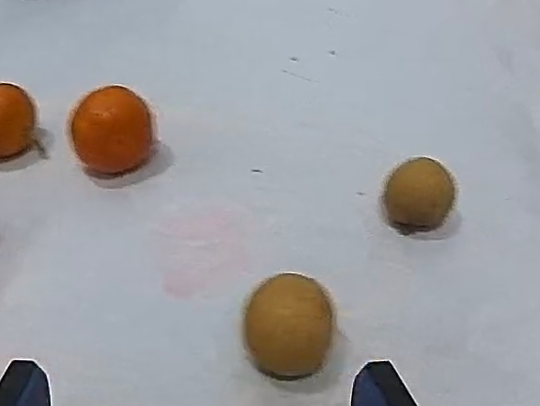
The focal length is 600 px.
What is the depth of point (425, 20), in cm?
30.6
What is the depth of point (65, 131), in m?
0.266
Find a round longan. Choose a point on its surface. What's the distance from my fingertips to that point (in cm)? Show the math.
Where the fingertips would meet: pixel (196, 387), depth ~ 12.9 cm
Round longan: pixel (289, 325), depth ~ 15.1 cm
Forward = object depth - fingertip depth = 15.1 - 12.9 = 2.2 cm
Right of the fingertips ~ 2.4 cm
Down from the fingertips ~ -1.0 cm
Total distance = sqrt(forward**2 + right**2 + down**2) = sqrt(2.2**2 + 2.4**2 + (-1.0)**2) = 3.4 cm
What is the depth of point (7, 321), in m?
0.190
